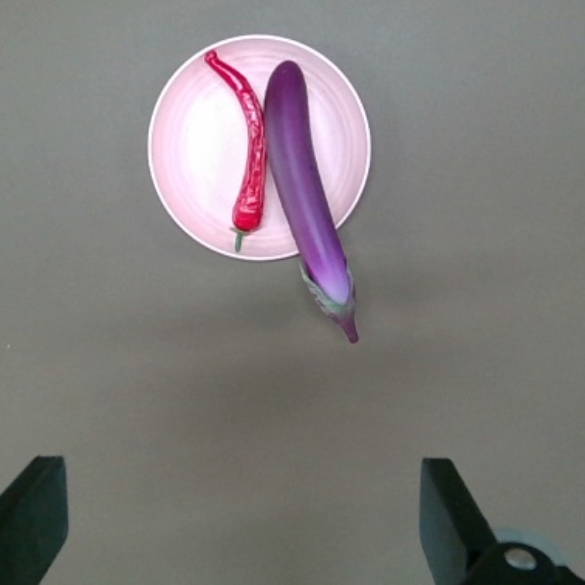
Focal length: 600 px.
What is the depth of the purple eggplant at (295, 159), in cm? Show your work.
True span ~ 22.1 cm
Endpoints: (274, 69), (334, 321)
Span in pixels = sqrt((334 - 274)**2 + (321 - 69)**2) = 259 px
Distance from the camera = focal length * true span / span in pixels = 600 * 22.1 / 259 = 51.2 cm
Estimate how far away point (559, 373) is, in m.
0.576
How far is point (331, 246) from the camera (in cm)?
49.8
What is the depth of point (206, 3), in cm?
53.7
